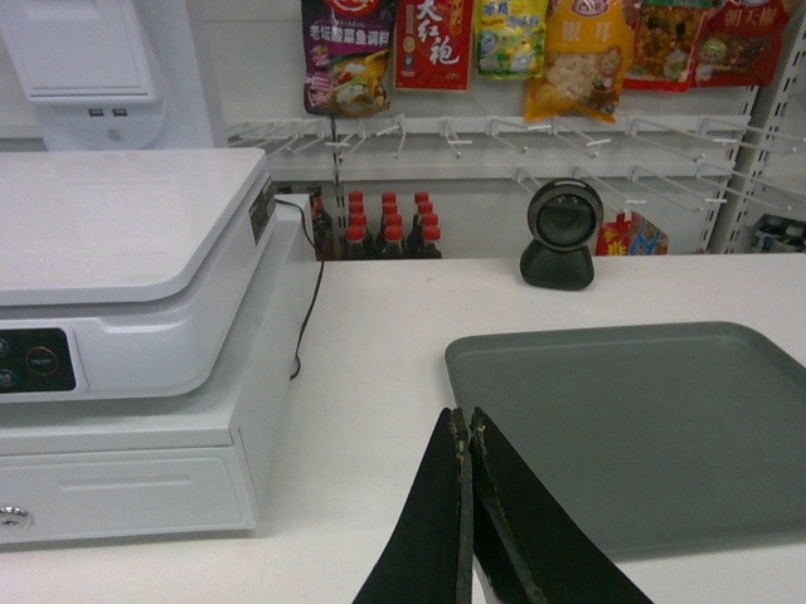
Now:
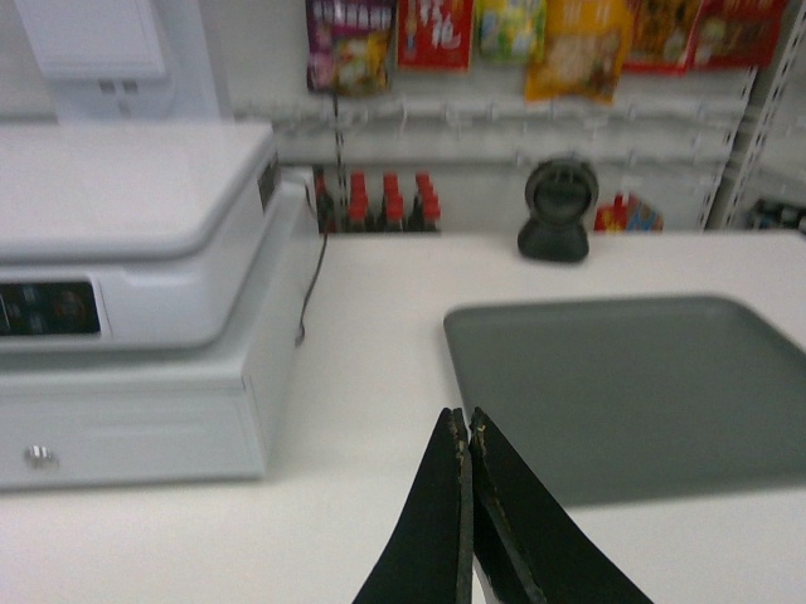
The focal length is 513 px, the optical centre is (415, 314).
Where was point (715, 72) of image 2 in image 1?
[717, 89]
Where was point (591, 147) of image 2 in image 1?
[592, 164]
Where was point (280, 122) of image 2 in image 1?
[276, 141]
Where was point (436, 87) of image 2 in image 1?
[435, 106]
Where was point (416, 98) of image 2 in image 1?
[414, 117]
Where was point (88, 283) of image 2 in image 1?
[62, 334]
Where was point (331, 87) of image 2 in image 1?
[329, 107]
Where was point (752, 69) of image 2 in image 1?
[753, 86]
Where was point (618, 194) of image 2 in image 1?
[621, 211]
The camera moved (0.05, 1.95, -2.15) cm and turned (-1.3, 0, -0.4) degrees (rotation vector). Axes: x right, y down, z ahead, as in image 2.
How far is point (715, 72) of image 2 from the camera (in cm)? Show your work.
In image 1: (717, 89)
Lens distortion: small
Corrected for the turn = (717, 89) rotated by (1.3, 0, 0.4) degrees = (722, 77)
Parallax in x = 722 - 715 = 7 px, too small to triangulate
Estimated depth ~ 105.6 cm
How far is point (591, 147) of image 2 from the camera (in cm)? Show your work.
In image 1: (592, 164)
Lens distortion: small
Corrected for the turn = (592, 164) rotated by (1.3, 0, 0.4) degrees = (594, 153)
Parallax in y = 153 - 147 = 6 px, too small to triangulate
Estimated depth ~ 112.2 cm
